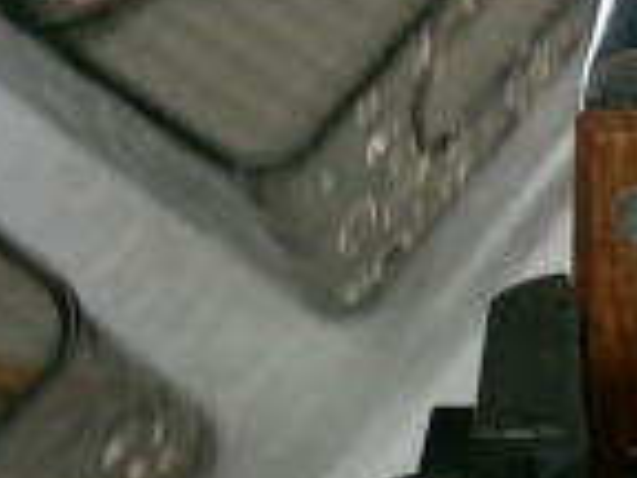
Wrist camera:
In the real scene, point column 533, row 170 and point column 46, row 95 are separated by 12cm, point to point.
The front-to-back separation from point column 431, row 130 back to point column 46, row 95 is 6cm.
Of point column 42, row 134 and point column 497, row 81, the camera is farther from point column 42, row 134.
Along the camera's viewing axis, point column 218, row 258 is 24cm out.
From where the picture was taken, point column 533, row 170 is about 23cm away.
Going straight from point column 497, row 81 to point column 218, row 258 covers 8cm.
Point column 6, row 104 appears at a camera distance of 27cm.
